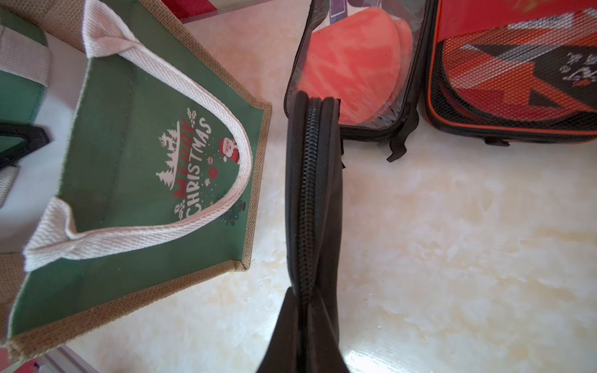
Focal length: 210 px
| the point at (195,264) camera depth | 9 inches. |
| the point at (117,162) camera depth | 6 inches. |
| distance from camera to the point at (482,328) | 8 inches. |
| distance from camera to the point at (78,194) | 5 inches. |
